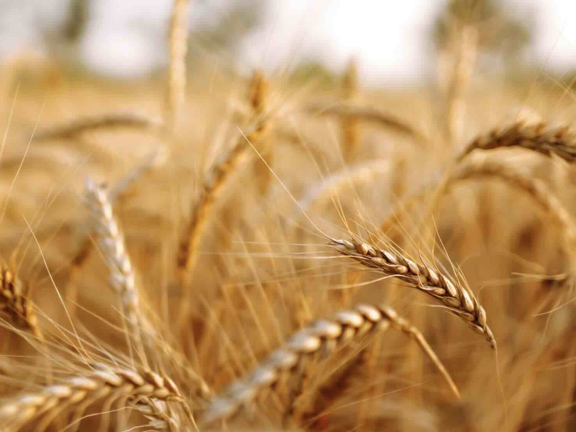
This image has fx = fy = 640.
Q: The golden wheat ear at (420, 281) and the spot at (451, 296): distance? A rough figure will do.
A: Approximately 14 millimetres.
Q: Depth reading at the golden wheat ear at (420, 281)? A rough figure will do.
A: Approximately 267 millimetres.
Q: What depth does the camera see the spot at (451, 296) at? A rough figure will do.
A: Approximately 262 millimetres.
